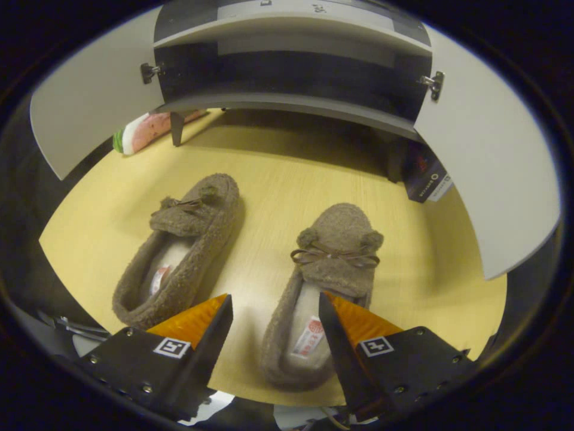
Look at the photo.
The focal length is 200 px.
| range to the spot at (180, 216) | 15.7 cm |
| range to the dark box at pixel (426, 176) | 22.6 cm |
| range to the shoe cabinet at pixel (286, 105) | 21.6 cm |
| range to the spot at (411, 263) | 20.2 cm |
